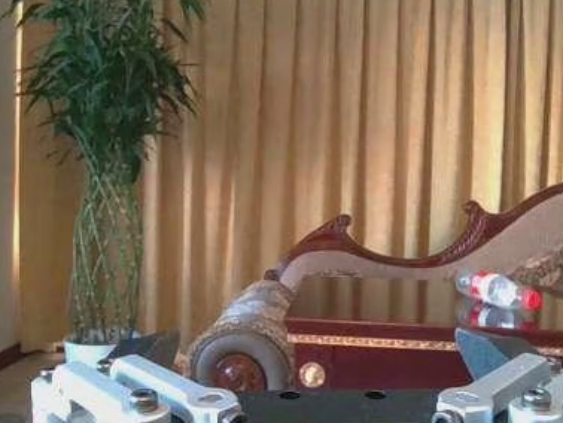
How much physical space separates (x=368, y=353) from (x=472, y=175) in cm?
226.9

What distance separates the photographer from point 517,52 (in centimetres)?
303.8

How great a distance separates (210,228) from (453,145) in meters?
1.367

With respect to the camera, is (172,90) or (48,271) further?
(48,271)

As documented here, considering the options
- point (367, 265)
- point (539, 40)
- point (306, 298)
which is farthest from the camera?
point (539, 40)

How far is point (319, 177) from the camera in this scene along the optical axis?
3.142m

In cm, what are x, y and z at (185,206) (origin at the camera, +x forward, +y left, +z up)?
(319.0, 51.6, 3.0)

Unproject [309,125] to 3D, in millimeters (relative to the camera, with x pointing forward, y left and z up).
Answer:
(3134, -150, 459)

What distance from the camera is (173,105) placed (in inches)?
109.76

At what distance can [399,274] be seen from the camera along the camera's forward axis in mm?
2490

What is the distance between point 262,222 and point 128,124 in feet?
3.231

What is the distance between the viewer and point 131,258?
2.624 meters

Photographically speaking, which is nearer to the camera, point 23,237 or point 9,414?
point 9,414

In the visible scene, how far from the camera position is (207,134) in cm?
318.9

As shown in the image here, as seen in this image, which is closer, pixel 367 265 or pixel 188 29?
pixel 367 265

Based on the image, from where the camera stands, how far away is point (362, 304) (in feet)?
3.751

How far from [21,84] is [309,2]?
1596mm

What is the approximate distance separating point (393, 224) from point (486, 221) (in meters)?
0.623

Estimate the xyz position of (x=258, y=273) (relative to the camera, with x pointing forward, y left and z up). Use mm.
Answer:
(3177, 121, -331)

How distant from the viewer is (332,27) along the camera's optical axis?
309.8 centimetres

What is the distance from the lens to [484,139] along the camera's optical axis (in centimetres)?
302.0

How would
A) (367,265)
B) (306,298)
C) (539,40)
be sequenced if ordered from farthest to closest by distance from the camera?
1. (539,40)
2. (367,265)
3. (306,298)

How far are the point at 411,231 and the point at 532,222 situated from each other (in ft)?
2.354
